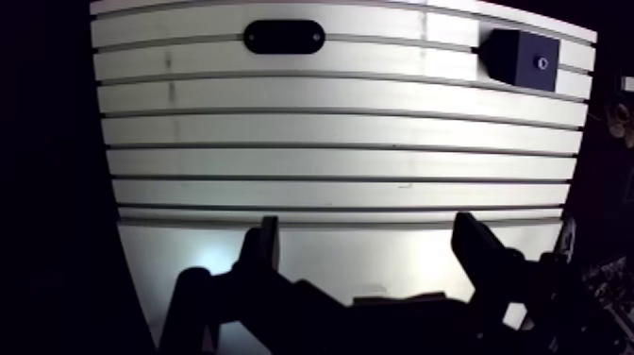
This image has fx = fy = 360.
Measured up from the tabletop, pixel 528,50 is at 7 centimetres.
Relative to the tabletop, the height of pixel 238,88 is 0 centimetres.
